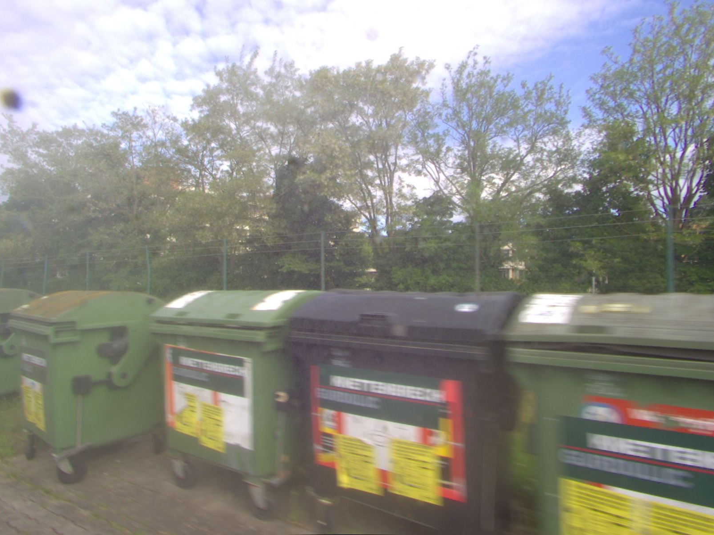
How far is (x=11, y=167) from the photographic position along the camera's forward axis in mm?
34449

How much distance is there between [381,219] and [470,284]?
6297mm

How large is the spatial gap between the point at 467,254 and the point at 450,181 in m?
3.69

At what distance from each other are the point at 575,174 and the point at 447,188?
5.62 metres

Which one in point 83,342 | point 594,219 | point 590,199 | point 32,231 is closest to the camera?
point 83,342

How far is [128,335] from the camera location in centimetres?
351

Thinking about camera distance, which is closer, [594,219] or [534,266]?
[534,266]

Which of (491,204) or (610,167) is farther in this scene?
(491,204)

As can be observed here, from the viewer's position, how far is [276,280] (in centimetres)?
2613

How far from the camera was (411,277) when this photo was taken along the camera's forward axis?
66.1ft

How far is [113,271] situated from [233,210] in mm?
21596

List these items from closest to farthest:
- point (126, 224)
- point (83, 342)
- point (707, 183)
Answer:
point (83, 342) → point (707, 183) → point (126, 224)

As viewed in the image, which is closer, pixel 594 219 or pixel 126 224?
pixel 594 219

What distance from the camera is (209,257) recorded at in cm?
3131

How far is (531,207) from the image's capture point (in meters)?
16.5

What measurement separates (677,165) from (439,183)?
10526 mm

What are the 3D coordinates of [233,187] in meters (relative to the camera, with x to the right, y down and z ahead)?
(-5.93, -3.69, 20.91)

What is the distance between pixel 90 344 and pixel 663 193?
22274 mm

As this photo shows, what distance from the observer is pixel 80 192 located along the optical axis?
3420cm

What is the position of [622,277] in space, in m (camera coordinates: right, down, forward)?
(10.52, 0.40, 17.73)

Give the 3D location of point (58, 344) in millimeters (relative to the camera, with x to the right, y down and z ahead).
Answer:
(-2237, 557, 3195)

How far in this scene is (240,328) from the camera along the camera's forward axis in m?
2.81

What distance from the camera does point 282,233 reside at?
2378 centimetres
